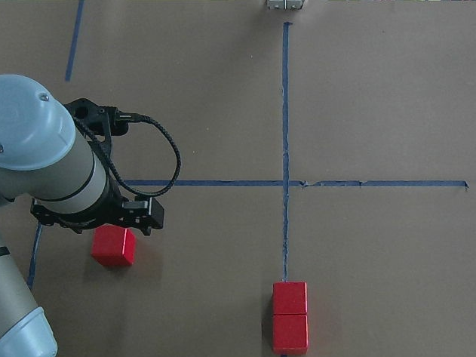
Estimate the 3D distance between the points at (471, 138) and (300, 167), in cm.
30.9
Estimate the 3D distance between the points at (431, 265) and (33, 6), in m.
0.91
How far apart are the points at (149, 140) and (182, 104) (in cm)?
9.0
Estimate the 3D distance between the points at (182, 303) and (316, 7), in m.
0.63
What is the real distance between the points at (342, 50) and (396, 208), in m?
0.34
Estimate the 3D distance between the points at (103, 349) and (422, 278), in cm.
50.3
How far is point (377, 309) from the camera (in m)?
0.82
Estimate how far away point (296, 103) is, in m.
0.95
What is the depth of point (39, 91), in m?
0.42
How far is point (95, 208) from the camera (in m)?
0.57
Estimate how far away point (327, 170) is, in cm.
90.3
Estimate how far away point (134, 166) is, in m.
0.90
